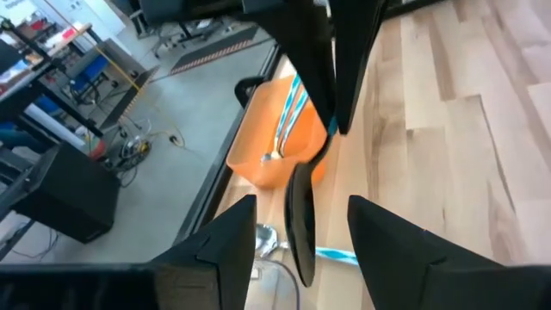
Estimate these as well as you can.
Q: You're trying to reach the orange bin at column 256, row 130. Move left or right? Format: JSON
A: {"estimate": "left"}
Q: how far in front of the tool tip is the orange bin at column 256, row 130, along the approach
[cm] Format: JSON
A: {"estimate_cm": 34.7}
